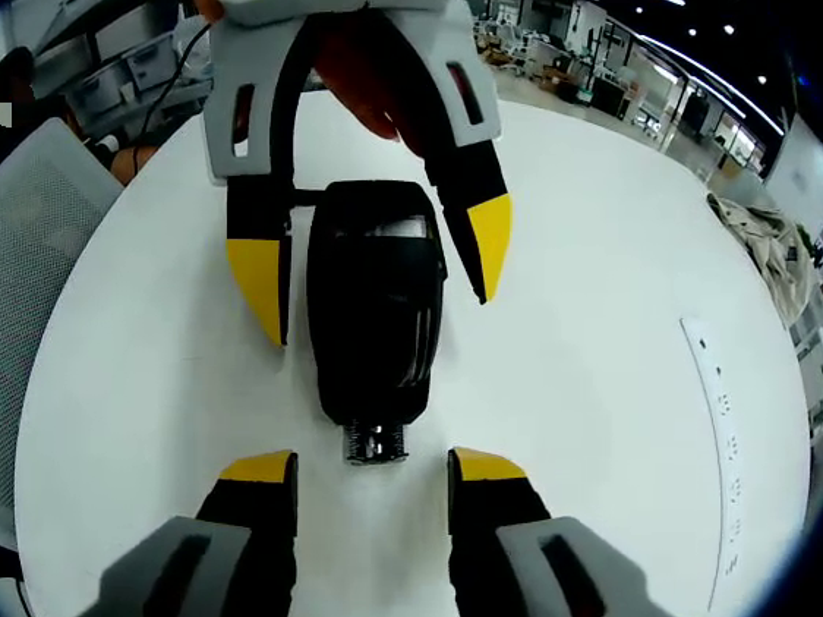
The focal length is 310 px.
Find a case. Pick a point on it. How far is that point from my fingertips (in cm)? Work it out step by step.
Where the fingertips would meet: pixel (383, 448), depth ≈ 12.5 cm
Case: pixel (377, 296), depth ≈ 9.0 cm
Ahead = object depth - fingertip depth = 9.0 - 12.5 = -3.5 cm
Right of the fingertips ≈ -0.3 cm
Down from the fingertips ≈ -6.5 cm
Distance = sqrt(ahead^2 + right^2 + down^2) = sqrt((-3.5)^2 + (-0.3)^2 + (-6.5)^2) = 7.4 cm
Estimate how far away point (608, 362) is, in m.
0.155
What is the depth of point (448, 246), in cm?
20.5
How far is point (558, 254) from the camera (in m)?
0.205
